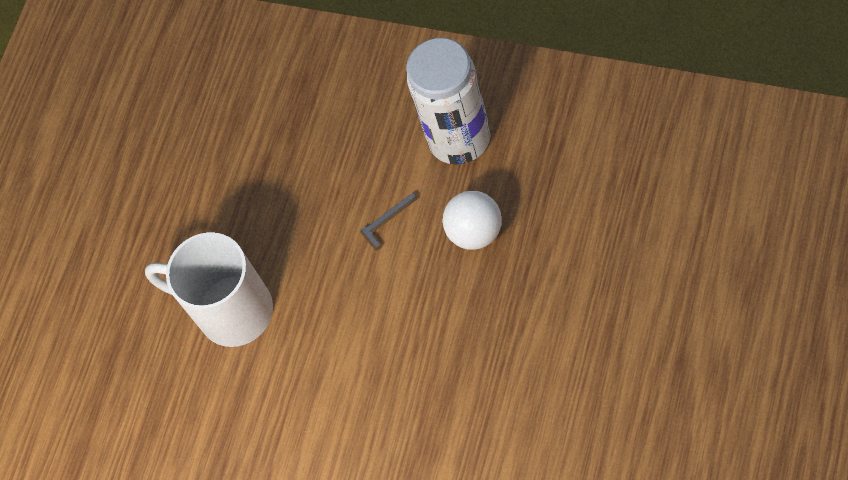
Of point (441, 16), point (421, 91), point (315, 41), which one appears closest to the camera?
point (421, 91)

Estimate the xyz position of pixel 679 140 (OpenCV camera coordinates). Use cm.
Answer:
(25.1, -9.8, 154.1)

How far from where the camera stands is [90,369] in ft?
5.054

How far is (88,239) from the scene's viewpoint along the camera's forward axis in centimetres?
159.9

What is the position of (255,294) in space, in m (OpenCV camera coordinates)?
(-0.158, 0.051, 1.477)

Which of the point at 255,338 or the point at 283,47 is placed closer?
the point at 255,338

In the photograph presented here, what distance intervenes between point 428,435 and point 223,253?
0.261 metres

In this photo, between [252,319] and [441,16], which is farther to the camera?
[441,16]

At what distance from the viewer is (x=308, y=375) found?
150.3 cm

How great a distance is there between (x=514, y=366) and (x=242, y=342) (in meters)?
0.265

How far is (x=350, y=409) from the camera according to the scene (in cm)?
148.3

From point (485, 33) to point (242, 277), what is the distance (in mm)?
1131

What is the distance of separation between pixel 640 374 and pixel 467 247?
203mm

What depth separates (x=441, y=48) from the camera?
1.451m

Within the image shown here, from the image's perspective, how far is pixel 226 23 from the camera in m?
1.678

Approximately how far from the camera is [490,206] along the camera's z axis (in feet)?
4.893

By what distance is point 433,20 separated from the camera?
2.502 metres

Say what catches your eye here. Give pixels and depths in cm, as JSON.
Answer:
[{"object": "jar", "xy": [448, 100], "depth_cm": 144.8}, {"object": "mug", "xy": [211, 281], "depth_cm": 154.4}]
